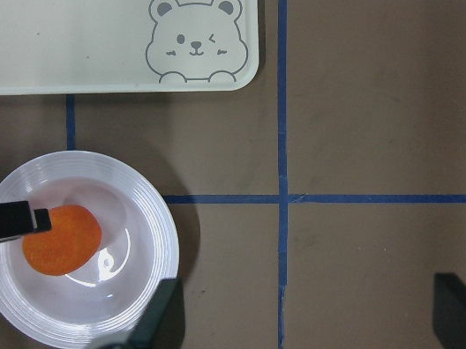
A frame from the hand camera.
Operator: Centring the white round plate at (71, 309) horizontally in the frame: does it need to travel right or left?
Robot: Right
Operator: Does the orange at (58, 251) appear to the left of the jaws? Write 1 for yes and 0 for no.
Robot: 1
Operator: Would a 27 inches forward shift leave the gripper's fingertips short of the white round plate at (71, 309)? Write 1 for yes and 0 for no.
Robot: 0
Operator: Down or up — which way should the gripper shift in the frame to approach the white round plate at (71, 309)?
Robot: Down
